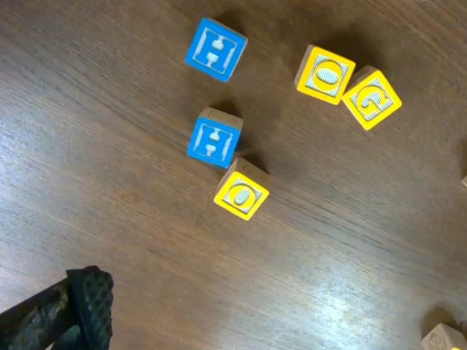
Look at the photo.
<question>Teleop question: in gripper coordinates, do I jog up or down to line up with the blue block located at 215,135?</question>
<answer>The gripper should go down.</answer>
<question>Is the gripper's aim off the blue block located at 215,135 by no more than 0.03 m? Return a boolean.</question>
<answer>False</answer>
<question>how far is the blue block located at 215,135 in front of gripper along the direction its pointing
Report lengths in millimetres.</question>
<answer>Something like 155 mm.</answer>
